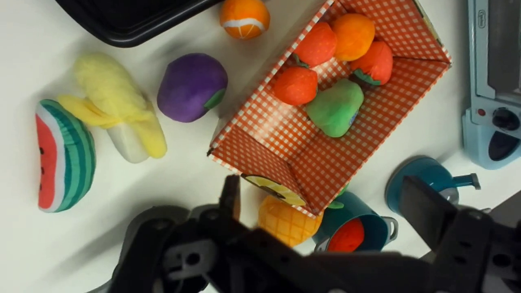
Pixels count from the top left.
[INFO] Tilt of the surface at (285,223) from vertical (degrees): 51
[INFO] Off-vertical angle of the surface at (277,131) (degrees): 87
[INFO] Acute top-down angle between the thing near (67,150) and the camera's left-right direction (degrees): 77
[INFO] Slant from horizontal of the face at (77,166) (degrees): 35
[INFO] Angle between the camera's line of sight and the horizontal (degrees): 59
